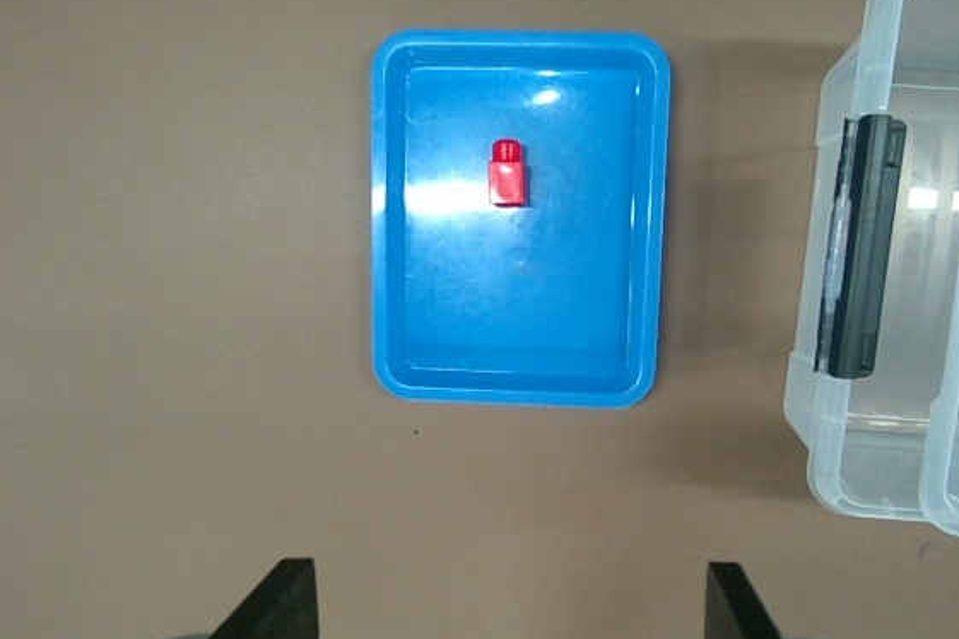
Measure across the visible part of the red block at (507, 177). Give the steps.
Physical span: about 6.0 cm
Edges: (507, 139), (507, 207)
Span in pixels = 207 - 139 = 68 px
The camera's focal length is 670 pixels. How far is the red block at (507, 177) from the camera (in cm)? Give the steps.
Distance = focal length * physical span / span in pixels = 670 * 6.0 / 68 = 59.1 cm
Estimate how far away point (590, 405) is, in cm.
61.9
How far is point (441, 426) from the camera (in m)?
0.659
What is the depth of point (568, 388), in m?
0.625
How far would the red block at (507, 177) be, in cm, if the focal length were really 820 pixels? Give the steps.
Distance = focal length * physical span / span in pixels = 820 * 6.0 / 68 = 72.4 cm
